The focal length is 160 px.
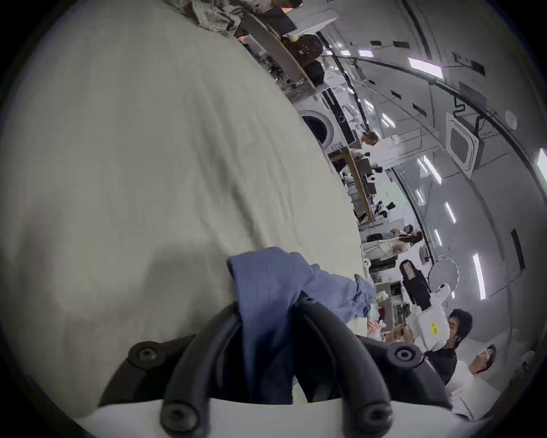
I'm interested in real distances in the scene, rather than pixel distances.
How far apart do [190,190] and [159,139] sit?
5.1cm

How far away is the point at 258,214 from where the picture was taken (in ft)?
0.607

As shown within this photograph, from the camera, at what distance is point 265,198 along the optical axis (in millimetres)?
205

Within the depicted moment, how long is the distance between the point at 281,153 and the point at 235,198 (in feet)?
0.604

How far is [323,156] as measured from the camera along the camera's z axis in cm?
79.5

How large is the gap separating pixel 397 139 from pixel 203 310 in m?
7.763

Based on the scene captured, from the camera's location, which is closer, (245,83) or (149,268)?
(149,268)

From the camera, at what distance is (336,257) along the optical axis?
1.351 ft

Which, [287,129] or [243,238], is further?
[287,129]

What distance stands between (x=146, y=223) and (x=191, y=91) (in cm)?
16.1

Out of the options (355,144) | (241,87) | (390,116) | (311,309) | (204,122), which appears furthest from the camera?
(390,116)

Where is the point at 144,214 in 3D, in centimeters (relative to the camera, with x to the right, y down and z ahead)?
(-8.4, -0.3, 8.3)

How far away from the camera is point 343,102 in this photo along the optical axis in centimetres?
584.8

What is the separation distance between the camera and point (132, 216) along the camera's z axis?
0.076 meters

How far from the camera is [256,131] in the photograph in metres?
0.241

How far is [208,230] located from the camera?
0.124 metres

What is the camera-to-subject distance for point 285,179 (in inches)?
10.81

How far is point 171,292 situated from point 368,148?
737.5 cm

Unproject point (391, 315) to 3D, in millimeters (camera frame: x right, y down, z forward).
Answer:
(2309, 1887, 2268)

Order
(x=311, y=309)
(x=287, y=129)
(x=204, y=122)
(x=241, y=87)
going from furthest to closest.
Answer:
(x=287, y=129), (x=241, y=87), (x=204, y=122), (x=311, y=309)

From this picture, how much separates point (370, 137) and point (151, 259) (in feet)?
8.874

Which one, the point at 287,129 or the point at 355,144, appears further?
the point at 355,144

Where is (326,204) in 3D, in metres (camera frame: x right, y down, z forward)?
(0.160, -0.047, 0.477)
